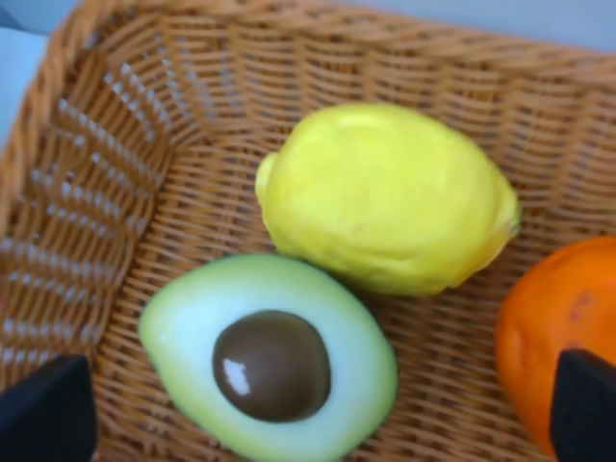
Q1. Imagine showing someone this image flipped left-to-right; which object would they see farther right, the yellow toy lemon or the orange seen at (x=561, y=307)?
(1) the yellow toy lemon (2) the orange
A1. 1

Q2. A tight bounding box around the yellow toy lemon must grow to also include the orange seen at (x=561, y=307). Which side edge has to be pushed outward, the left or right one?
(1) left (2) right
A2. 2

Q3. Hooking the shallower orange-tan woven wicker basket seen at (x=159, y=100) and towing it leftward across the picture would take it which way, away from the centre or toward the centre?
(1) toward the centre (2) away from the centre
A3. 2

Q4. If you convert top-origin pixel y to y-up coordinates using y' = height - y, which has the smaller y', the yellow toy lemon or the orange seen at (x=561, y=307)?
(1) the yellow toy lemon (2) the orange
A4. 2

